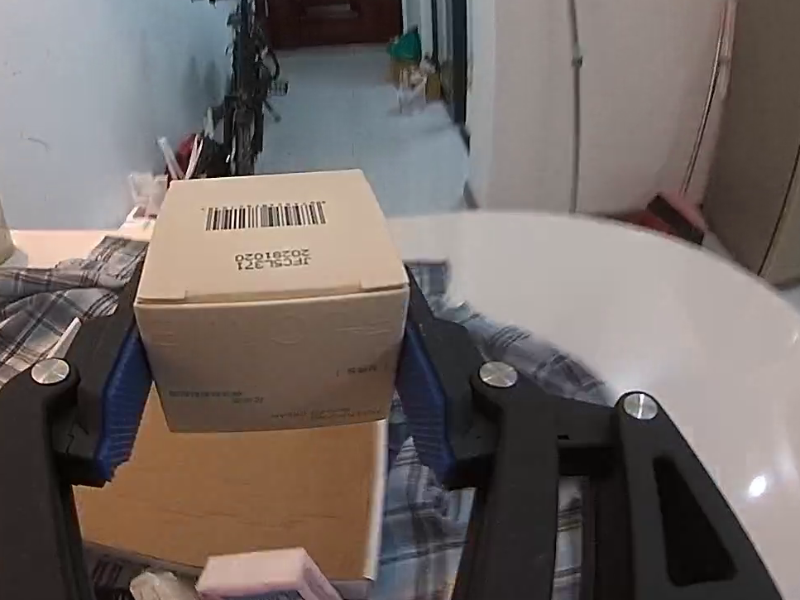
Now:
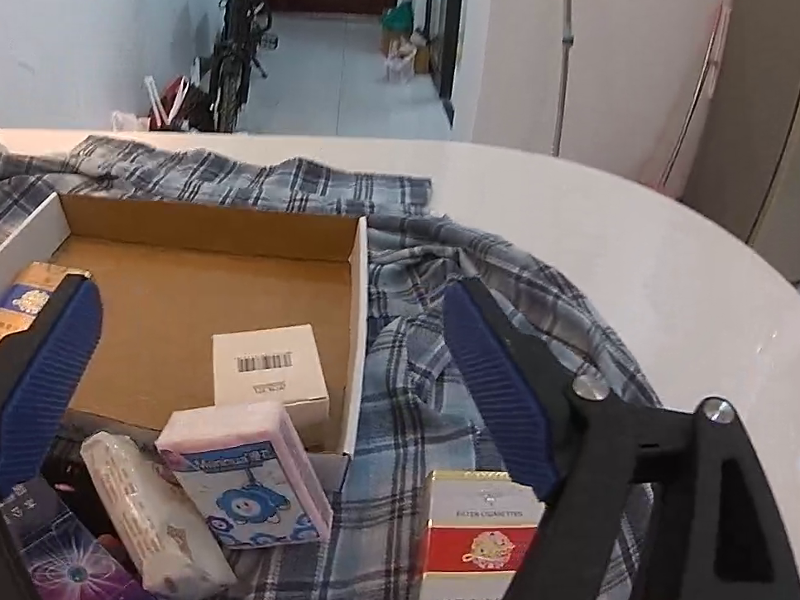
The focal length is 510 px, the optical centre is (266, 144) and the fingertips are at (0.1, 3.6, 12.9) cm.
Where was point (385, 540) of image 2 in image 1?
out of view
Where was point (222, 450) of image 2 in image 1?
[254, 595]
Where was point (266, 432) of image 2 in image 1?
[291, 582]
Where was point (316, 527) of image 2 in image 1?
out of view
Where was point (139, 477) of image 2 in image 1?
out of view
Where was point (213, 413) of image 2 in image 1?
[244, 562]
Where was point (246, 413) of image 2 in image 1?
[272, 563]
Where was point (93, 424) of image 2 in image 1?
[139, 560]
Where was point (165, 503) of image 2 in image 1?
out of view
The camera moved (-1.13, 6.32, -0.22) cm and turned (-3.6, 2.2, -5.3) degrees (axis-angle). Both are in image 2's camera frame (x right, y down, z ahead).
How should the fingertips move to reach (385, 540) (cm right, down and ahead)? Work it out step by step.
Same point in image 1: out of view, so can't triangulate
Depth by eye ≈ 17.6 cm
Right of the camera ≈ 5.4 cm
Down from the camera ≈ 18.0 cm
From the fingertips = (right, down, depth) - fingertips = (5.4, 18.0, 17.6) - (0.1, 3.6, 12.9) = (5.3, 14.4, 4.7) cm
If I closed now, would that point be between the fingertips? no
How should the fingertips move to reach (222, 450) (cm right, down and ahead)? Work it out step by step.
Same point in image 1: (254, 595)
Lens distortion: too large to triangulate
Depth by eye ≈ 16.4 cm
Right of the camera ≈ -1.6 cm
Down from the camera ≈ 11.3 cm
From the fingertips = (right, down, depth) - fingertips = (-1.6, 11.3, 16.4) - (0.1, 3.6, 12.9) = (-1.7, 7.7, 3.5) cm
If I closed now, would that point be between the fingertips? no
